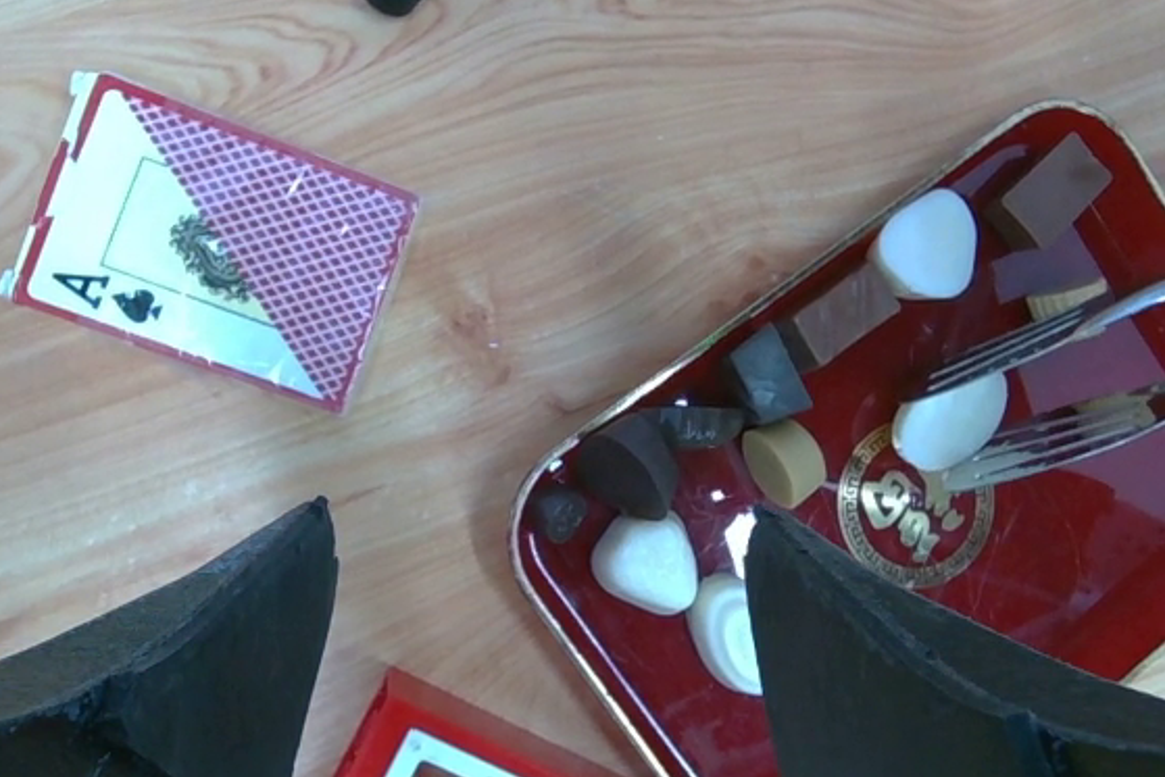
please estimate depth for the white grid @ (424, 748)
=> 0.234 meters
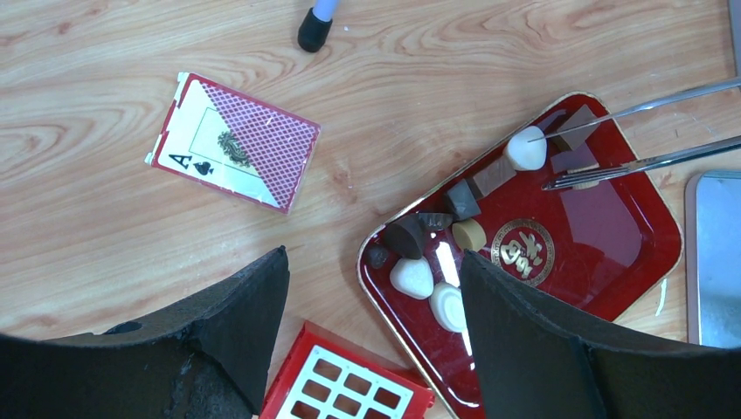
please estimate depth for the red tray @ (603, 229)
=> 0.313 meters
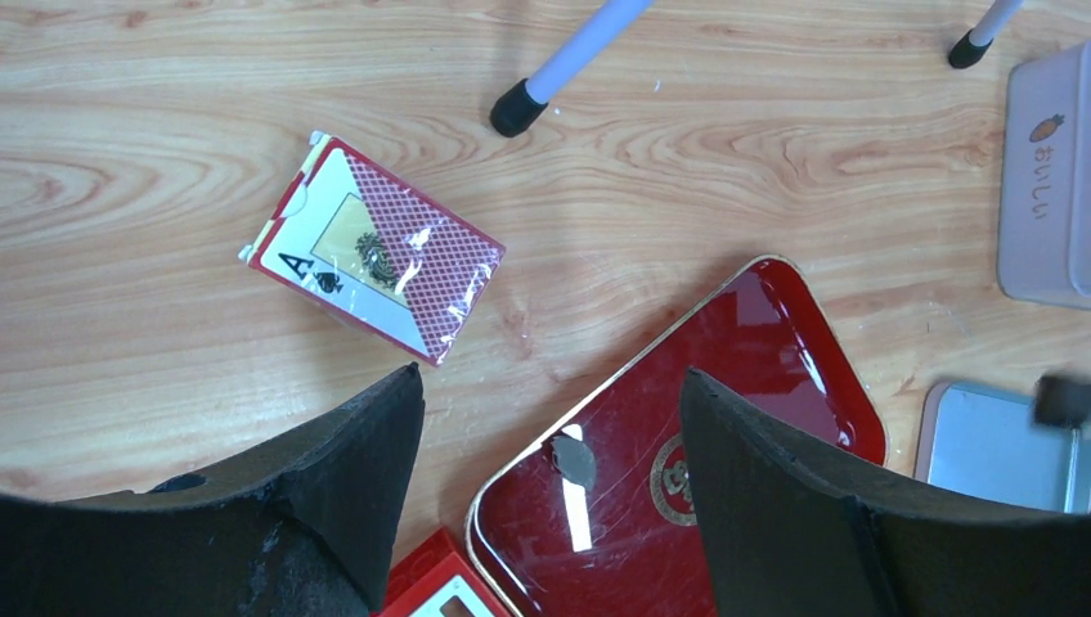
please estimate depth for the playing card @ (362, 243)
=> 0.240 meters
